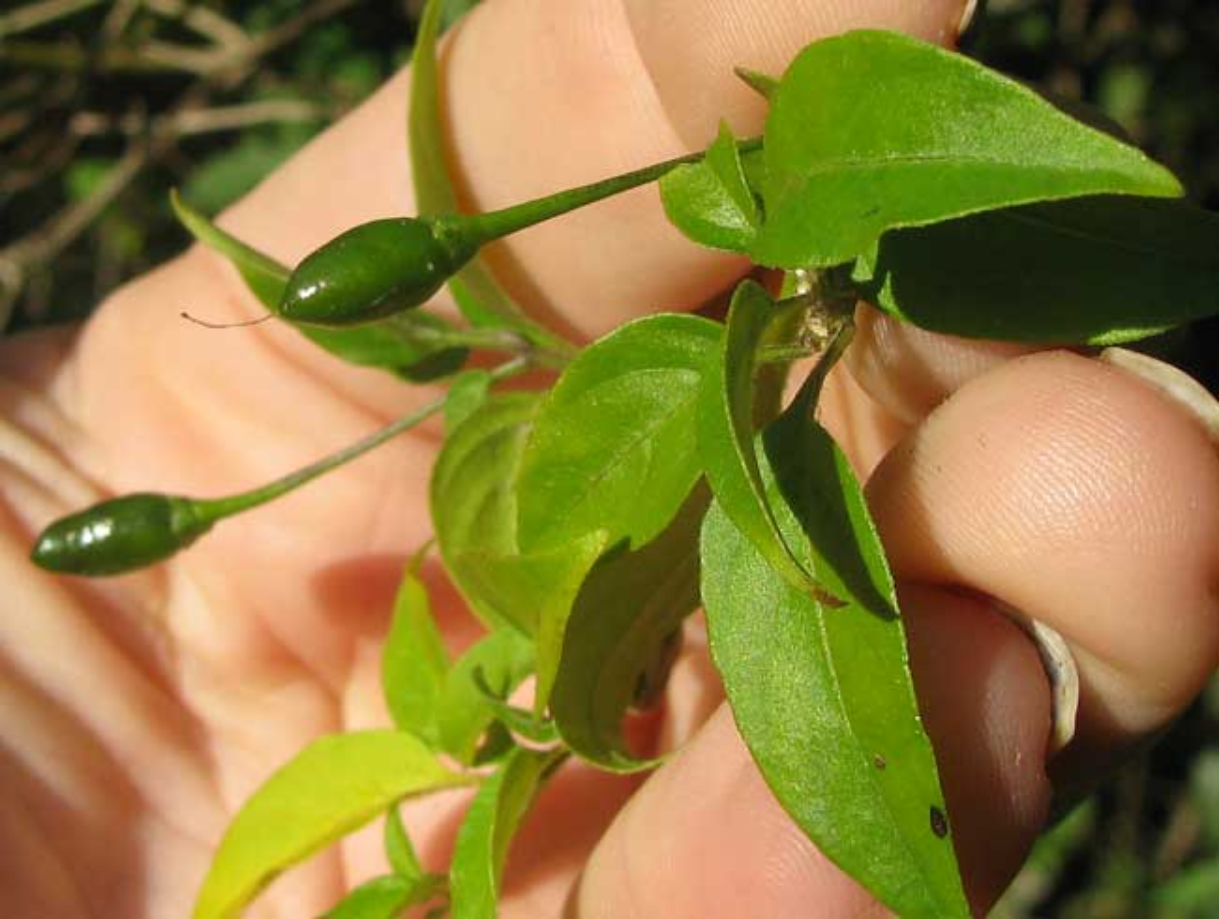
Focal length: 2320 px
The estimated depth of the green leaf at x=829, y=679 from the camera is 14.7 centimetres.
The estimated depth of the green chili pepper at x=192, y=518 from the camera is 18.7 centimetres.
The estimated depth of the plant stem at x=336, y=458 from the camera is 18.3 centimetres.
